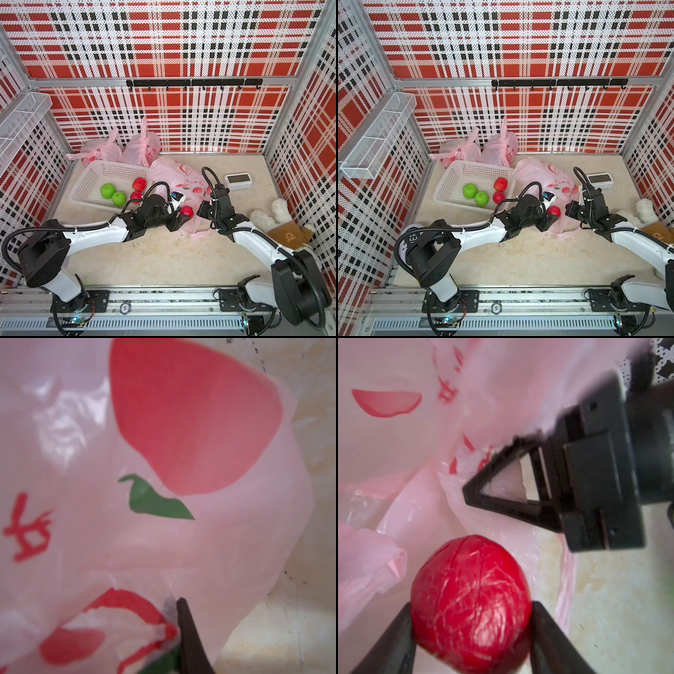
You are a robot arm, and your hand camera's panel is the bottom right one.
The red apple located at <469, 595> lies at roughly 7 centimetres from the camera.
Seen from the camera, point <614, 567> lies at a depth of 31 centimetres.
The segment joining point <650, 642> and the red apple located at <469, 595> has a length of 30 centimetres.
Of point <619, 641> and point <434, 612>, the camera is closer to point <434, 612>.
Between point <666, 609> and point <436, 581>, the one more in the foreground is point <436, 581>.
